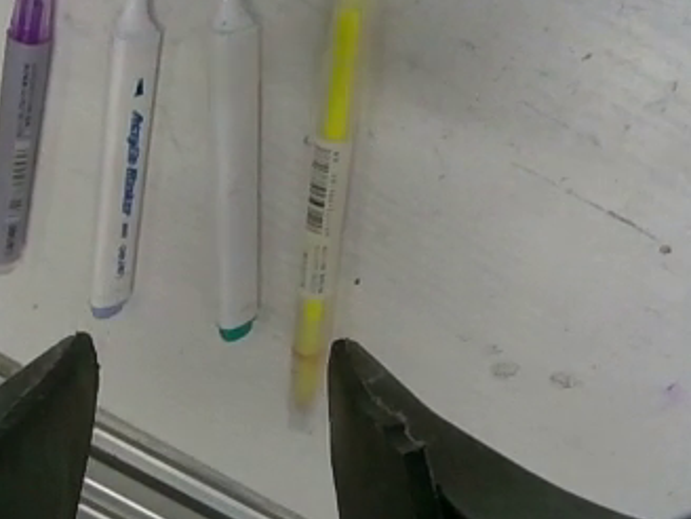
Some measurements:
What's the camera depth reading for pixel (397, 469)?
Options: 31.6 cm | 59.1 cm | 16.9 cm | 9.0 cm
9.0 cm
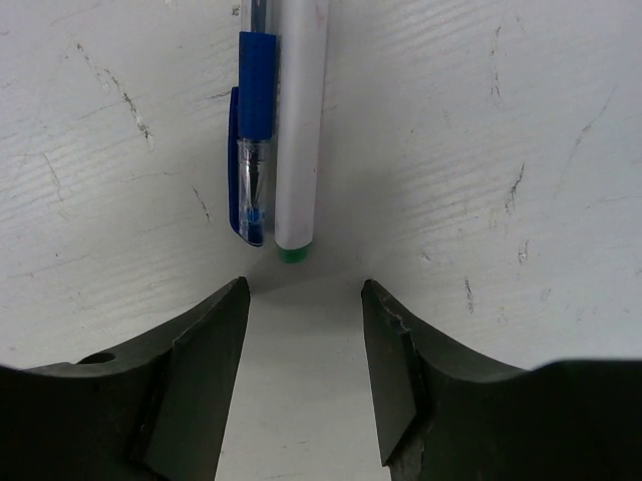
What's the camera depth reading for pixel (590, 275)?
Options: 25.3 cm | 78.0 cm | 44.4 cm | 14.4 cm
14.4 cm
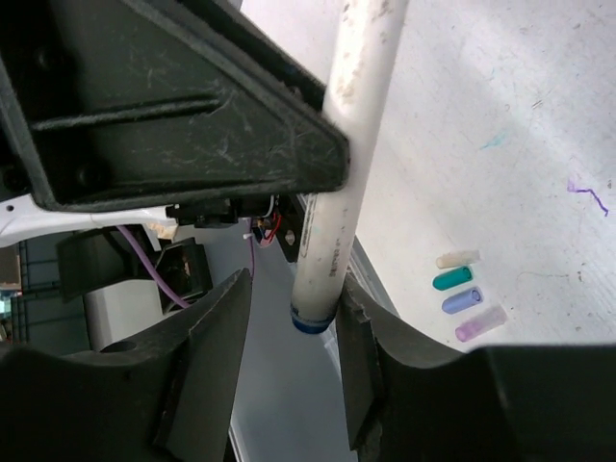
What's the camera depth reading for pixel (424, 63)?
Options: 57.7 cm | 30.8 cm
30.8 cm
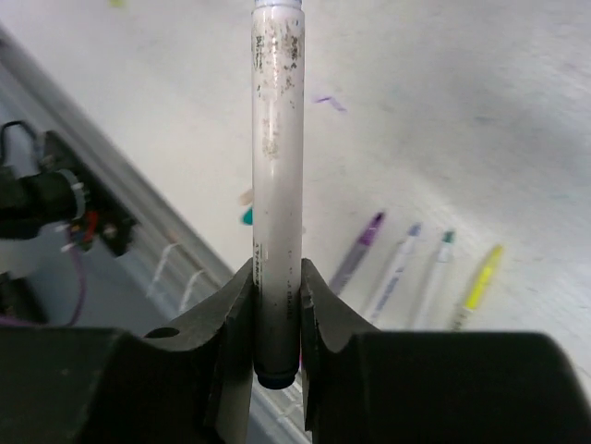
What's the camera depth reading for pixel (190, 84)?
Options: 108.0 cm | 32.9 cm | 59.6 cm
32.9 cm
